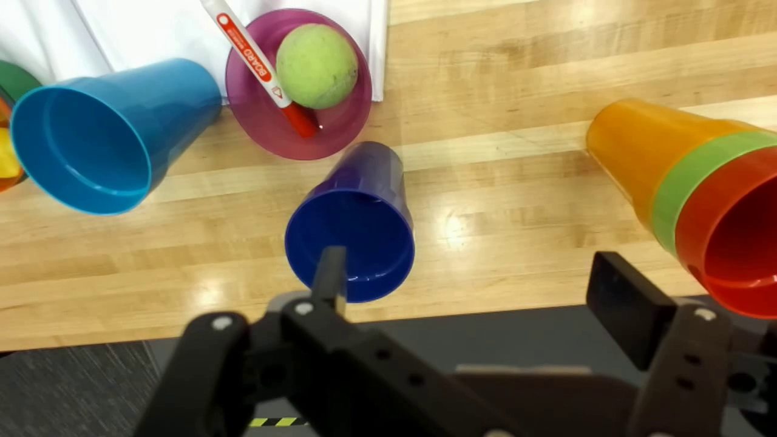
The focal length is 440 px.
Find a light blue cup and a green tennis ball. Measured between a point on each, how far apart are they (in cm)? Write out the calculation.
Light blue cup: at (104, 129), depth ≈ 33.8 cm
Green tennis ball: at (317, 65), depth ≈ 32.7 cm
Difference across the image ≈ 17.0 cm
Depth difference = 33.8 - 32.7 = 1.1 cm
Total distance = sqrt(difference across the image^2 + depth difference^2) = sqrt(17.0^2 + 1.1^2) = 17.0 cm
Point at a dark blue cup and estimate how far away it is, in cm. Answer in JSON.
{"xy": [346, 222], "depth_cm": 35.8}
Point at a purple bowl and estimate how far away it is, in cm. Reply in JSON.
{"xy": [260, 117], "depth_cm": 38.6}
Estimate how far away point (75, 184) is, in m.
0.32
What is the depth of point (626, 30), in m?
0.36
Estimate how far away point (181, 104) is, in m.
0.34
